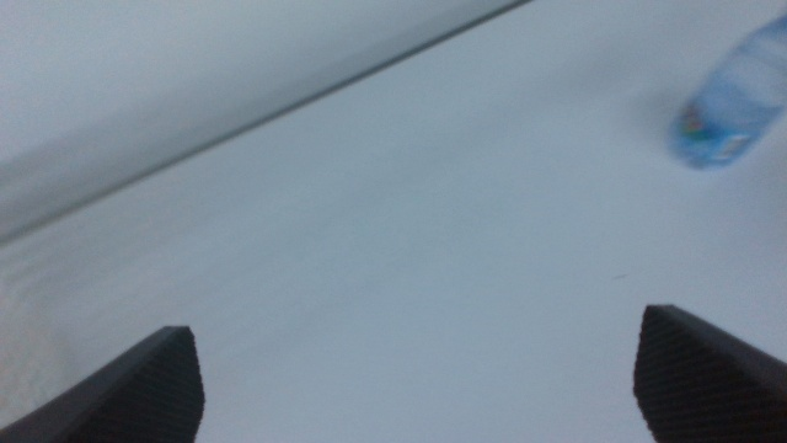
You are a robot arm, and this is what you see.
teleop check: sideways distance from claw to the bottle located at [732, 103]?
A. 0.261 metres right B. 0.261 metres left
A
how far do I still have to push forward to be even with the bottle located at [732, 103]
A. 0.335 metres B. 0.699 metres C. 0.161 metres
A
